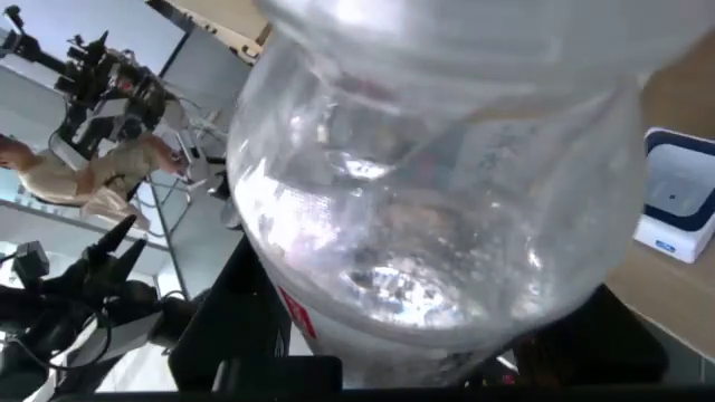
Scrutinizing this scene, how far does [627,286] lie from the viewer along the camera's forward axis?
0.447 metres

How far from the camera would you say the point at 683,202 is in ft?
1.335

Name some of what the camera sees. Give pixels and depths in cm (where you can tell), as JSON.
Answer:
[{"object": "scanner", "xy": [674, 201], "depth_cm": 41.3}, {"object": "bottle", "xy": [435, 191]}]

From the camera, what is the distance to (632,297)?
43.9 cm
